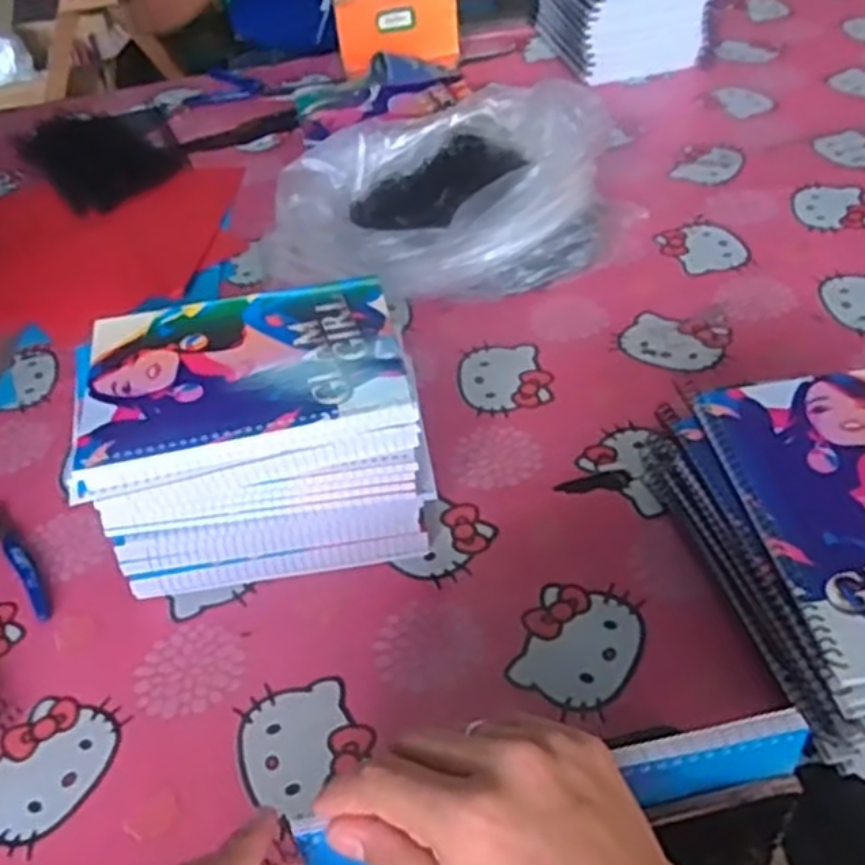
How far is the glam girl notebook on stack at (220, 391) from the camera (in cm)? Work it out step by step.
Opposite edges: (73, 425), (401, 342)
Physical size ≈ 21.5 cm
Size in the image = √((401 - 73)² + (425 - 342)²) = 338 px
Focal length ≈ 910 px
Distance from the camera = focal length · physical size / size in the image = 910 · 21.5 / 338 = 57.9 cm
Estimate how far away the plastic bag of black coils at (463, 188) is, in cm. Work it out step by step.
Opposite edges: (261, 243), (603, 214)
Physical size ≈ 32.1 cm
Size in the image = √((603 - 261)² + (243 - 214)²) = 343 px
Distance from the camera = focal length · physical size / size in the image = 910 · 32.1 / 343 = 85.2 cm
